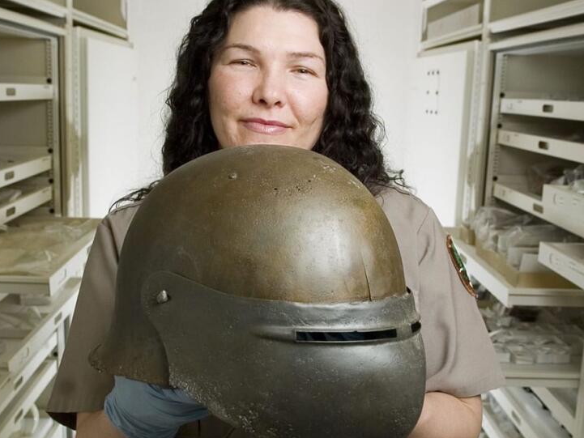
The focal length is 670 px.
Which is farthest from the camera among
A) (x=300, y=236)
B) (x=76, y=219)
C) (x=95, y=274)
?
(x=76, y=219)

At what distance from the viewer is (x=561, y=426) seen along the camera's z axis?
234 centimetres

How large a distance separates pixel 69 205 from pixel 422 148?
5.97ft

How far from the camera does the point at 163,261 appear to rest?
69 cm

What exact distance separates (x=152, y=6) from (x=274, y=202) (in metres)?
3.86

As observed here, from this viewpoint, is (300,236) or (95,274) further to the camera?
(95,274)

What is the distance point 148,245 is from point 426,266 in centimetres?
50

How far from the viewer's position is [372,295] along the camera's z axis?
664 mm

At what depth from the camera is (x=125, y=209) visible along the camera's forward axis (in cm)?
109

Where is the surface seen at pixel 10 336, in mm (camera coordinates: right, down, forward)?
(-1003, 418, 2386)

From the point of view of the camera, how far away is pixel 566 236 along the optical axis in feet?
8.07

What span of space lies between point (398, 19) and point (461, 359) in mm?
3599

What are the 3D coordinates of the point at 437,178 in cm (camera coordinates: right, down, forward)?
(70, -20, 325)

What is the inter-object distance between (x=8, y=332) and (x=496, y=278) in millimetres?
1698

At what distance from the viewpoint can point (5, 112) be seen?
9.32ft

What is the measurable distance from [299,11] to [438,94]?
230 centimetres

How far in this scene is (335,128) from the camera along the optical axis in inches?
48.5

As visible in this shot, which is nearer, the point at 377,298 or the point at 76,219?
the point at 377,298

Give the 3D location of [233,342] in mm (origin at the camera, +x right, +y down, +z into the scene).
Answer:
(-55, 117, 636)

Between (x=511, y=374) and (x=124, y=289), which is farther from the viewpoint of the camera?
(x=511, y=374)

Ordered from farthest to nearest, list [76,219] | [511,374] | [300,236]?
[76,219], [511,374], [300,236]

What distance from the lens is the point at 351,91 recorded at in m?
1.24

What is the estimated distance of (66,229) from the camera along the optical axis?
2.59m
